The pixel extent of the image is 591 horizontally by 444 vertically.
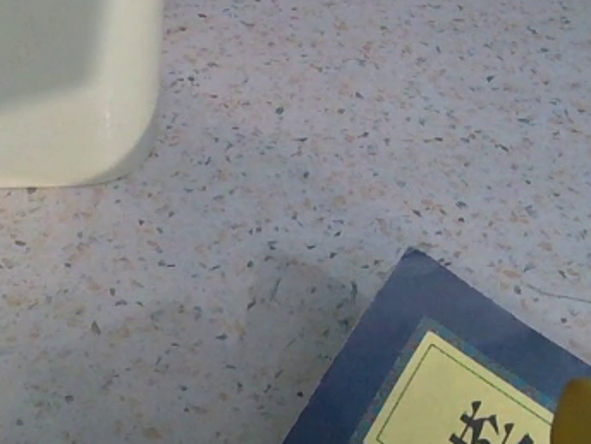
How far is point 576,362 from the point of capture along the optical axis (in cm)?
16.7

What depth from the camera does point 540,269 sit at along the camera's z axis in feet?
0.733

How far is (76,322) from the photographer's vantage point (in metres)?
0.184

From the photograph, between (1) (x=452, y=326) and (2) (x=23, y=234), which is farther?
(2) (x=23, y=234)

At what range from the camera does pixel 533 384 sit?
0.165 m

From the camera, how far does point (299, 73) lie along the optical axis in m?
0.268

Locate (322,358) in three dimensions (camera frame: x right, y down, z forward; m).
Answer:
(0.007, 0.037, 0.191)

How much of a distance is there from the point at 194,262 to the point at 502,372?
90 millimetres

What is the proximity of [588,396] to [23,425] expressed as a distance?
131 millimetres

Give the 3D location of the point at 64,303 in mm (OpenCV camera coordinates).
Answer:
(-66, 23, 187)

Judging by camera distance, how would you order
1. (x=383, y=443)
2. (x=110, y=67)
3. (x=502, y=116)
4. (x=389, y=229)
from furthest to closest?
(x=502, y=116)
(x=389, y=229)
(x=110, y=67)
(x=383, y=443)

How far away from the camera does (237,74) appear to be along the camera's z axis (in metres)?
0.261

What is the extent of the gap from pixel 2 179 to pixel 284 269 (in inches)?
3.75

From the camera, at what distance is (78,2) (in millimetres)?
163

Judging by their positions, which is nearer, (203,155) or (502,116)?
(203,155)

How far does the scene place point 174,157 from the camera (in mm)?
229

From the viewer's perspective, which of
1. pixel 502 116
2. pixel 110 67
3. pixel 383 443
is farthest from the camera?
pixel 502 116

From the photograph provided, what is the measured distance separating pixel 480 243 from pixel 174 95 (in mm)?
120

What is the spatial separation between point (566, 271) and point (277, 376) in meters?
0.102

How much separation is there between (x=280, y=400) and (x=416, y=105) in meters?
0.135

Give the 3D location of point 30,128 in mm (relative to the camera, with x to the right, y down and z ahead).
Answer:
(-80, -28, 193)

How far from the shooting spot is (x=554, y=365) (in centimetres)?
16.7
